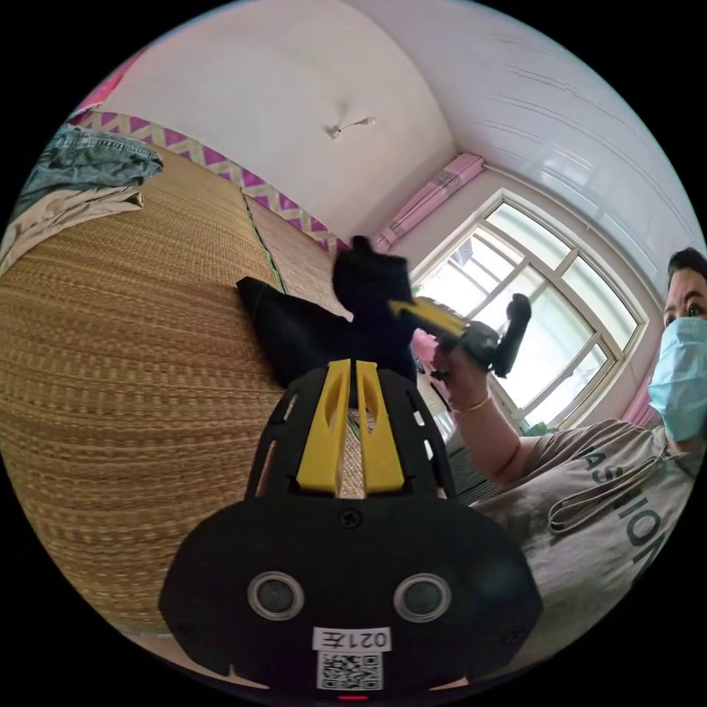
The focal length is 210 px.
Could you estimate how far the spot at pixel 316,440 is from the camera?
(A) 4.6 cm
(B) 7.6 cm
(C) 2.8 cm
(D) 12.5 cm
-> (B) 7.6 cm
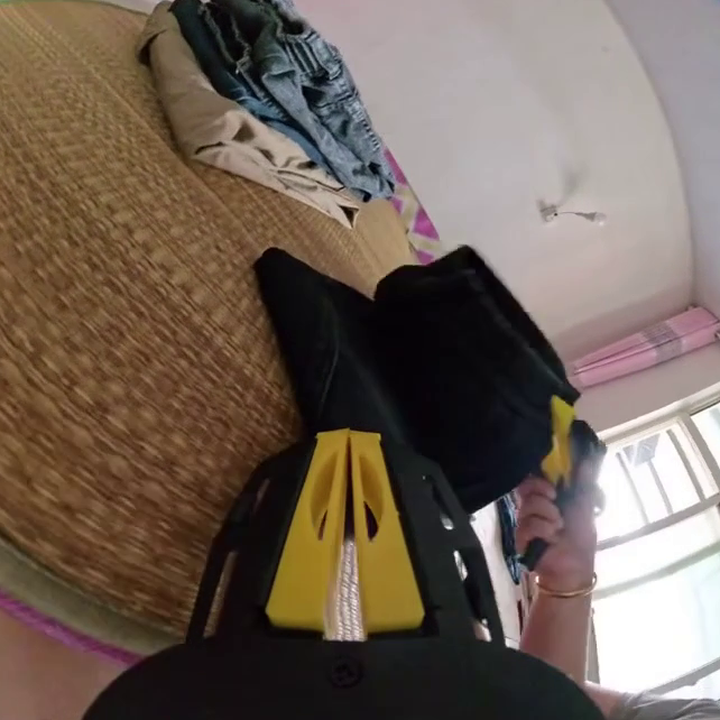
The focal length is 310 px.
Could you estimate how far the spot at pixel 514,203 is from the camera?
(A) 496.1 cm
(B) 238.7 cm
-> (B) 238.7 cm
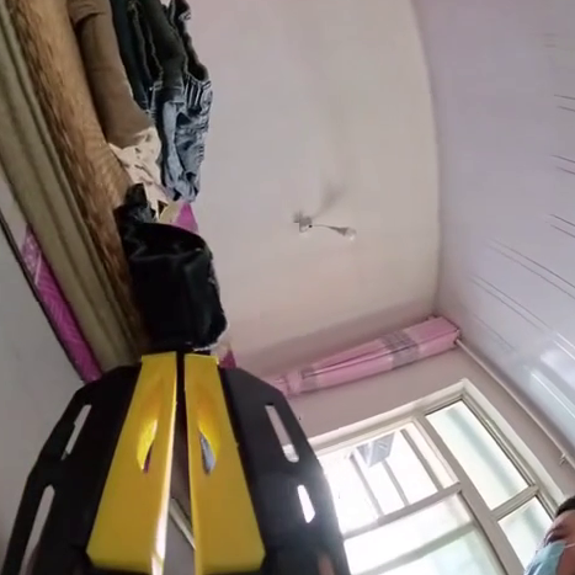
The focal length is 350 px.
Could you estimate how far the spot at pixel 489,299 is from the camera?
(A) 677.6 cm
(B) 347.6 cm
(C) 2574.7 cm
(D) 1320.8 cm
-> (B) 347.6 cm
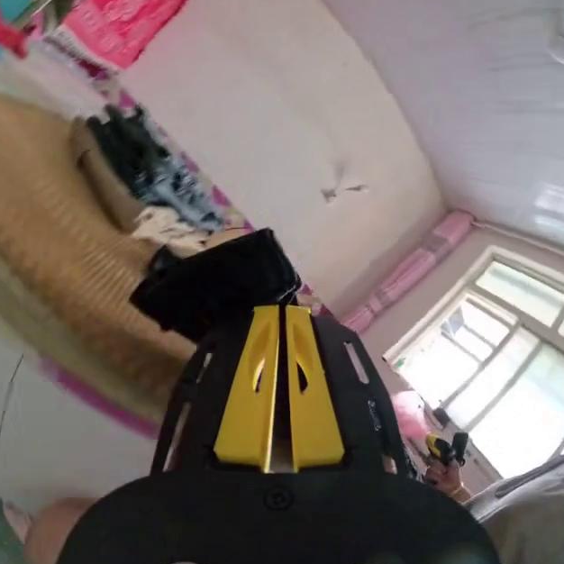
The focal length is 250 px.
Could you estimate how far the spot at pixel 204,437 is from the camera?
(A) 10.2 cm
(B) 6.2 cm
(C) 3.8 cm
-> (B) 6.2 cm
